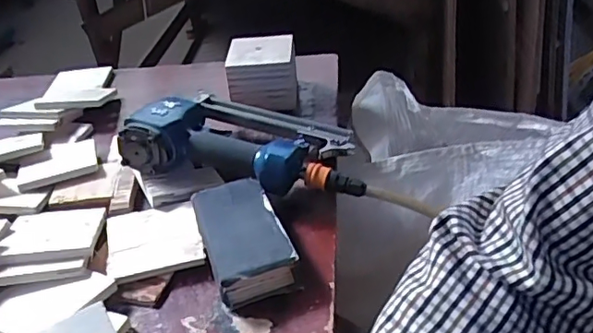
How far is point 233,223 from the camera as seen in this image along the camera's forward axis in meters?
0.55

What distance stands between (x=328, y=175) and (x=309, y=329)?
17.1 centimetres

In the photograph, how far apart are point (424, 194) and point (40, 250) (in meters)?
0.42

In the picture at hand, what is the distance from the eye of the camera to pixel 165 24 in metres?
2.51

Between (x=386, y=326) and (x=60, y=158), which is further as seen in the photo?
(x=60, y=158)

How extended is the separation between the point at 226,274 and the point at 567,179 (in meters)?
0.29

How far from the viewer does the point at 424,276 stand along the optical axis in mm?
351

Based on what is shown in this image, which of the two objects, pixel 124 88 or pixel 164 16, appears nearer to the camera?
pixel 124 88

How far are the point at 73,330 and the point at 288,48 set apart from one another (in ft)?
1.61

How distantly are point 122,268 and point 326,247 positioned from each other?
0.20 meters

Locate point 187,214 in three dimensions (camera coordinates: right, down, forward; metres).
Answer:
(-0.113, 0.050, 0.579)

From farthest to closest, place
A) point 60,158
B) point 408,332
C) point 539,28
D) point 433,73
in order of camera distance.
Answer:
point 433,73 → point 539,28 → point 60,158 → point 408,332

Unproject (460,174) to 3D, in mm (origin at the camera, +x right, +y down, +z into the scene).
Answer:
(186, 9, 627)

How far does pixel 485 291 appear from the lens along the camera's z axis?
1.103 ft

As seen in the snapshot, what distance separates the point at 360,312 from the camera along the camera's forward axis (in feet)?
2.52

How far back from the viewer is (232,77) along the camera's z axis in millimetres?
738

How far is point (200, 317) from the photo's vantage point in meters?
0.49

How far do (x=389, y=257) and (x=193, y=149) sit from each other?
34.3 cm

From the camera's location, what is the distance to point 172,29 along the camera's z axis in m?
2.68

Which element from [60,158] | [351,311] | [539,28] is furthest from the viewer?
[539,28]

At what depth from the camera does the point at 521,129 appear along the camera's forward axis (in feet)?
2.27

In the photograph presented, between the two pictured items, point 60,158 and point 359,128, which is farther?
point 359,128

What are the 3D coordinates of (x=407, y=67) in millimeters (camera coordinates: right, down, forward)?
(334, -297, 1666)
